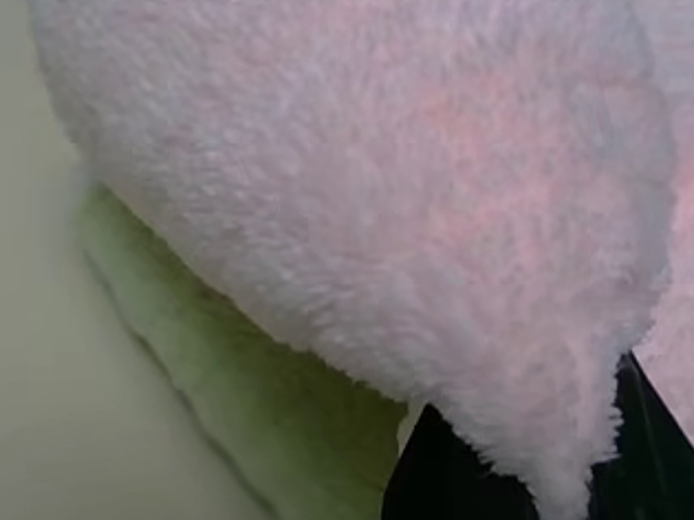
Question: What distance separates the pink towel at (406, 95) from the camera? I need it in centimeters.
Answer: About 9.9 centimeters

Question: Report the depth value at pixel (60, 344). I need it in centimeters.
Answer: About 17.7 centimeters

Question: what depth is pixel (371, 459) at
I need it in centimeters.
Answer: About 16.5 centimeters

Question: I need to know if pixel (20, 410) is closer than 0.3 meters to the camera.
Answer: Yes

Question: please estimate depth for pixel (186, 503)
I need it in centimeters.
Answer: About 16.8 centimeters

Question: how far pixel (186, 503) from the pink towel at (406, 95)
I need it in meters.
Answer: About 0.101 meters

